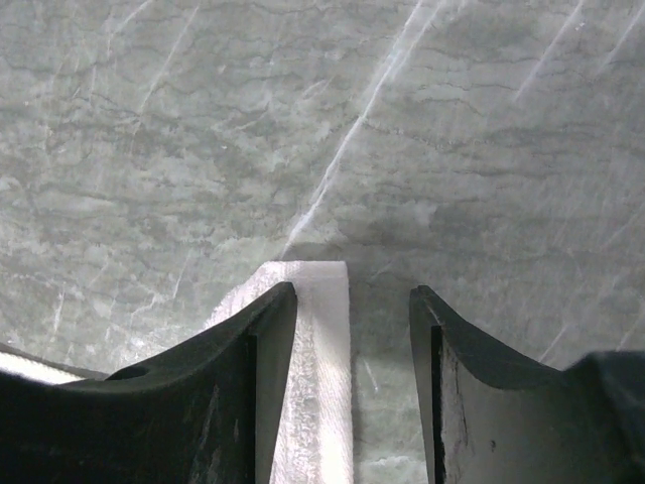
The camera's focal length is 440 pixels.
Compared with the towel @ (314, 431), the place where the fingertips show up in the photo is higher.
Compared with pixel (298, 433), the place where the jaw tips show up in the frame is higher.
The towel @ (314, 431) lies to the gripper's left.
